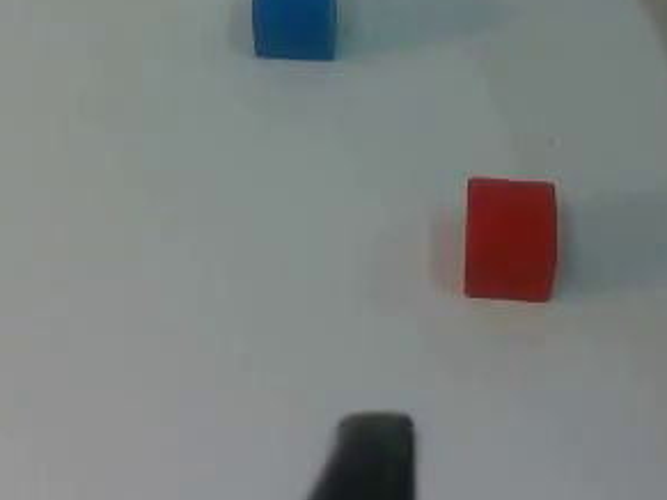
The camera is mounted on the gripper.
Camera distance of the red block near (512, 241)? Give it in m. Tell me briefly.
Measured from the camera, the red block near (512, 241) is 0.45 meters away.

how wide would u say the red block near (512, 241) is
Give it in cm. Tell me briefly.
The red block near (512, 241) has a width of 3 centimeters.

